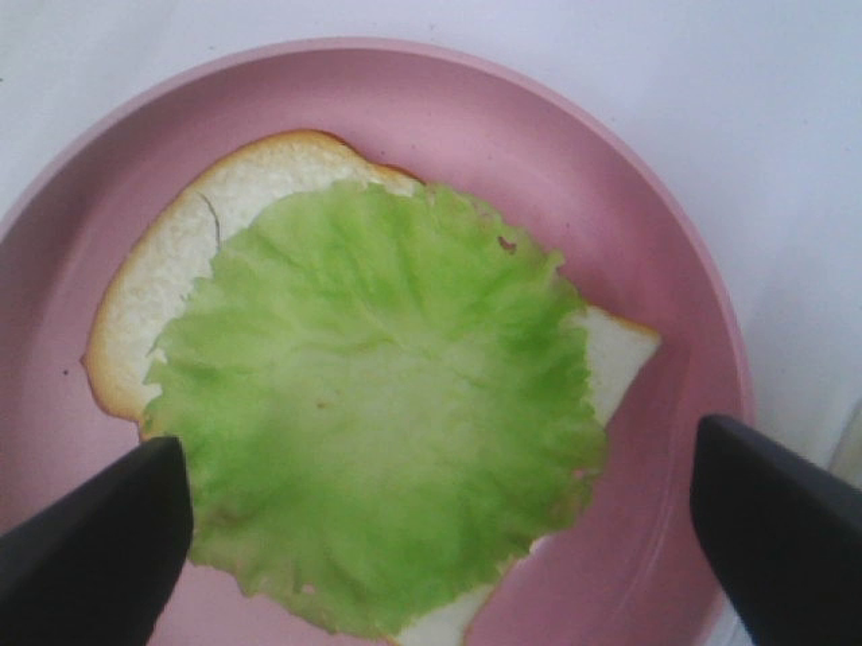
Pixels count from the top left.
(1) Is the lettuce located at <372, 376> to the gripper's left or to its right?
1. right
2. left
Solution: 2.
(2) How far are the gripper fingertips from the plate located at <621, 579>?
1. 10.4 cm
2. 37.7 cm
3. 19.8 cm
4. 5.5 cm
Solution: 1.
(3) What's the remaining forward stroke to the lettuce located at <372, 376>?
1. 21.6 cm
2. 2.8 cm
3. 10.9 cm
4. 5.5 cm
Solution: 4.
